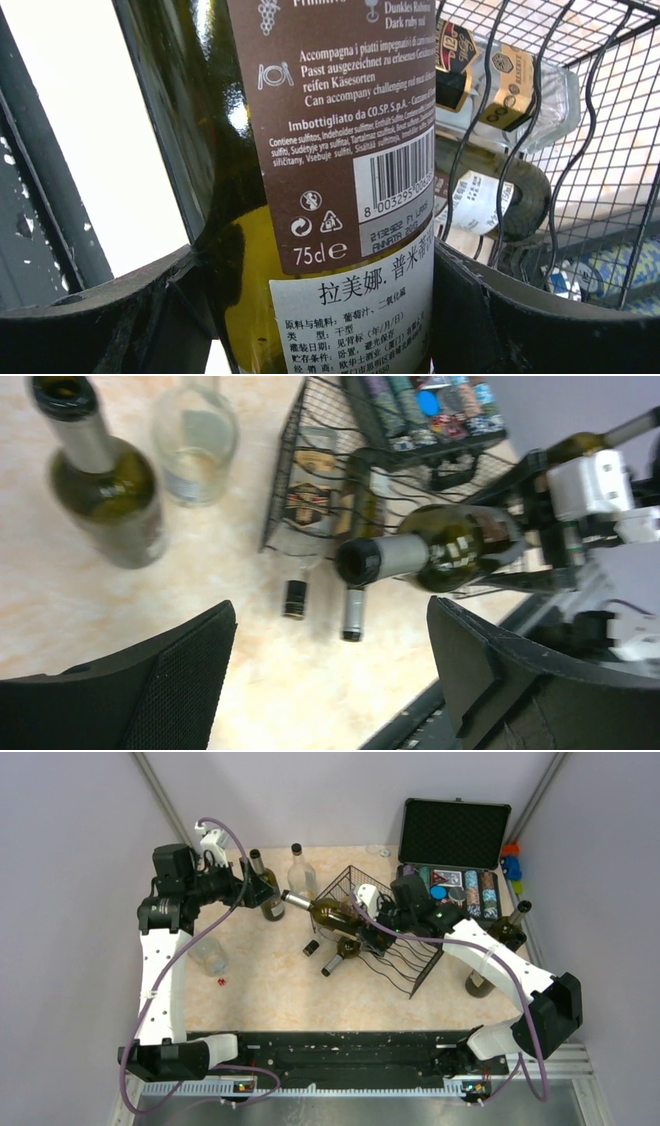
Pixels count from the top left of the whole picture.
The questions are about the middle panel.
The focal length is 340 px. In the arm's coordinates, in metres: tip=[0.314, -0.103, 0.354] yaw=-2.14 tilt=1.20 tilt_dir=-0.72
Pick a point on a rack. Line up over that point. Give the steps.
Rack: at (310, 478)
Going straight down, the gripper lands at: (244, 647)
Gap right in the image ≈ 0.060 m
Gap up in the image ≈ 0.223 m
Image right, in the arm's axes = (cos(yaw), sin(yaw)) = (cos(-2.14), sin(-2.14)) = (-0.539, -0.842)
Image up, in the arm's axes = (-sin(yaw), cos(yaw)) = (0.842, -0.539)
Move = gap right × image right + gap up × image up = 0.060 × (-0.539, -0.842) + 0.223 × (0.842, -0.539) = (0.155, -0.171) m
Target = tip + move = (0.314, -0.103) + (0.155, -0.171) = (0.469, -0.274) m
Distance to move = √(0.155² + (-0.171)²) = 0.231 m
Lined up before moving (within 0.02 m)? 0.231 ≥ 0.02, so no
